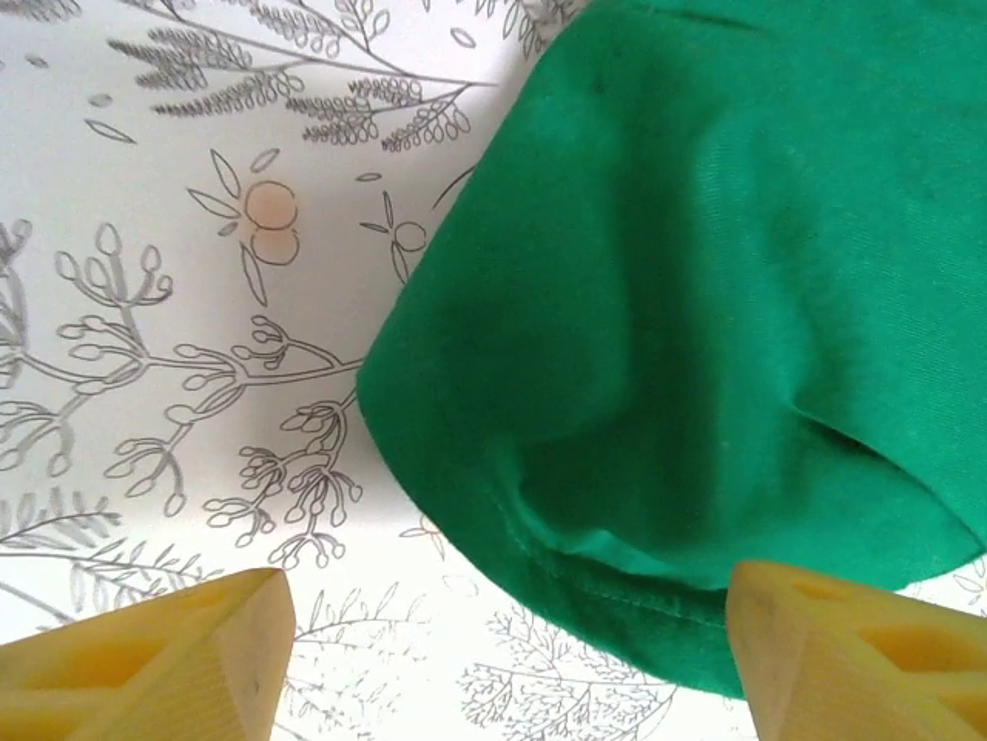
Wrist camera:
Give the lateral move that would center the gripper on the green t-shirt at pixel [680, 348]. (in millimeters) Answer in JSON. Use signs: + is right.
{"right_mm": 36}

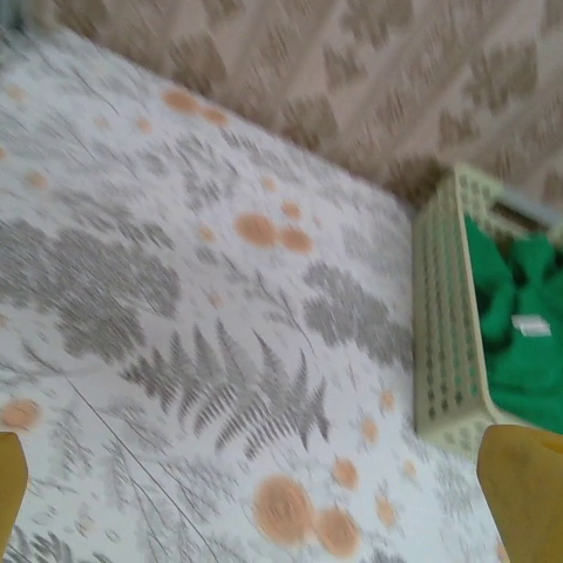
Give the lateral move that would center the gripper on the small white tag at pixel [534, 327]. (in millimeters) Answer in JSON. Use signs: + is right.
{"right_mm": 228}

